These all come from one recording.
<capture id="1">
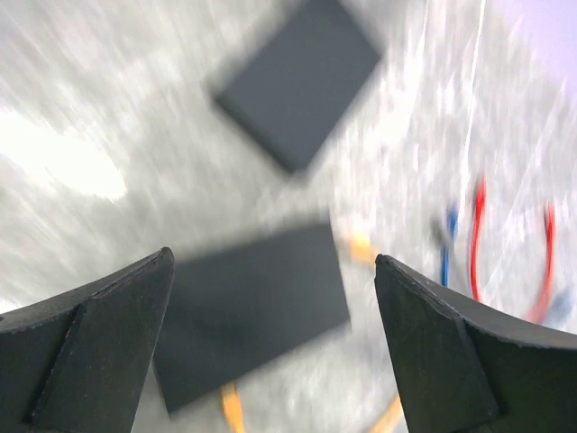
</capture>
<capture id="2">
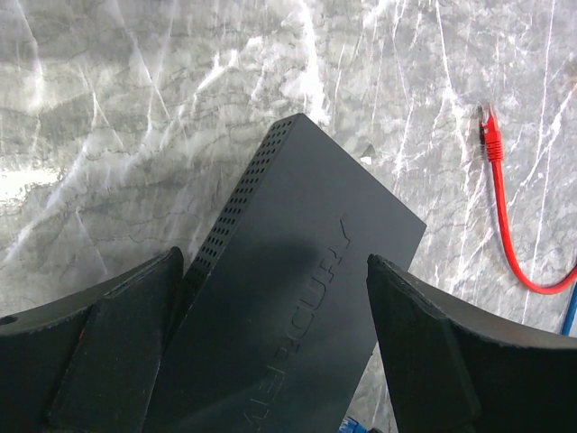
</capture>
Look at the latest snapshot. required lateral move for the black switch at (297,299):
Right
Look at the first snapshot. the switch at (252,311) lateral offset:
1.9 cm to the left
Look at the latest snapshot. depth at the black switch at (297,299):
15.2 cm
